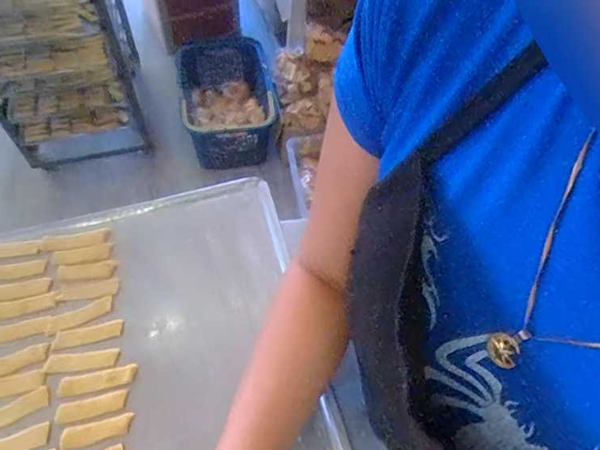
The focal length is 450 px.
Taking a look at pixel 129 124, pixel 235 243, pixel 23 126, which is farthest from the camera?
pixel 129 124

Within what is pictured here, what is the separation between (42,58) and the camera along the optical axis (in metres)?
1.102

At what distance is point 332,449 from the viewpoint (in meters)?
0.400

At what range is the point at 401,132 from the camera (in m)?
0.291

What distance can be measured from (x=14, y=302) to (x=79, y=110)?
0.989 metres

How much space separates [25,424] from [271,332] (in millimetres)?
239

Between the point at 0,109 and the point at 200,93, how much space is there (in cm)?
67.5

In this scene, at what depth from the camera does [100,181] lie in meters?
1.583

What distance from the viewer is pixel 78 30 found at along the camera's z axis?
1.119m

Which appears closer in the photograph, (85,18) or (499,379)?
(499,379)

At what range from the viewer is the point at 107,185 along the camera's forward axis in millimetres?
1626

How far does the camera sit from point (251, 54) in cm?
165.2

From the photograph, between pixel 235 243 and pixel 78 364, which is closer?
pixel 78 364

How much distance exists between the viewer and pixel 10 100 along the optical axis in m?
1.139

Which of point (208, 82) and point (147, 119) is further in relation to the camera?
point (208, 82)

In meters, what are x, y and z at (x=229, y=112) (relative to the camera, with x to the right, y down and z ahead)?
(-0.248, -0.394, 1.577)

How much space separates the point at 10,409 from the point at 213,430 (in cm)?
18.0

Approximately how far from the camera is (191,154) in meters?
1.730

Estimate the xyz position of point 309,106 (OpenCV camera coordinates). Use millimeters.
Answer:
(28, -370, 1426)

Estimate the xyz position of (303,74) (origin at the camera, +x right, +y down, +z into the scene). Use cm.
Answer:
(0.8, -46.3, 140.5)

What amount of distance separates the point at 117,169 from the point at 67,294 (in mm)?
1222

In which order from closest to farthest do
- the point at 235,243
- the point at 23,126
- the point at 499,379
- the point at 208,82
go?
the point at 499,379, the point at 235,243, the point at 23,126, the point at 208,82

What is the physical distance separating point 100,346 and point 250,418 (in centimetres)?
18.1
